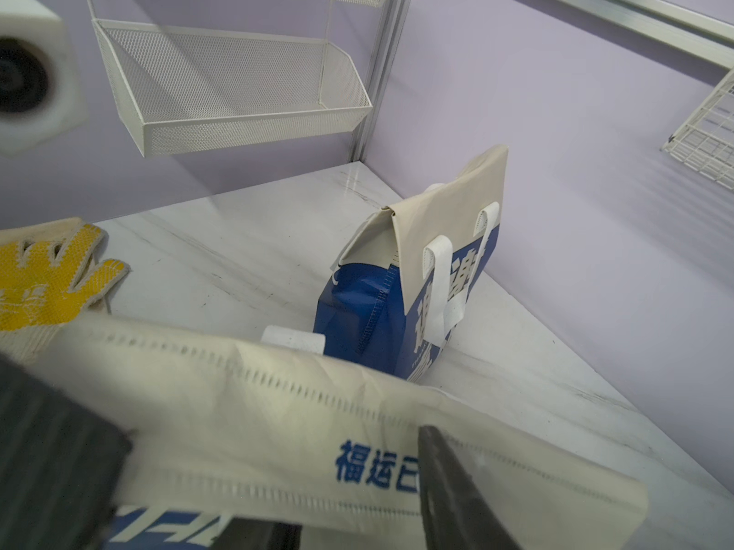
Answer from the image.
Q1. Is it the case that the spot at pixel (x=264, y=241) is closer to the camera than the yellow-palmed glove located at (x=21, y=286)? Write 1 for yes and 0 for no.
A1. 0

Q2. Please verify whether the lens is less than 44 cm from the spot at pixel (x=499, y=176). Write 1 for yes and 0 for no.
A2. 1

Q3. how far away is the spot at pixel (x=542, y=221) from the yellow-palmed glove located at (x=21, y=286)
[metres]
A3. 0.712 m

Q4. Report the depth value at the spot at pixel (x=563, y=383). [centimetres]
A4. 48.0 cm

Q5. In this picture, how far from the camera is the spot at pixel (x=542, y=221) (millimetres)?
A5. 521 mm

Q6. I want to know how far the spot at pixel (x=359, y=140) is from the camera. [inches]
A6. 28.9 in

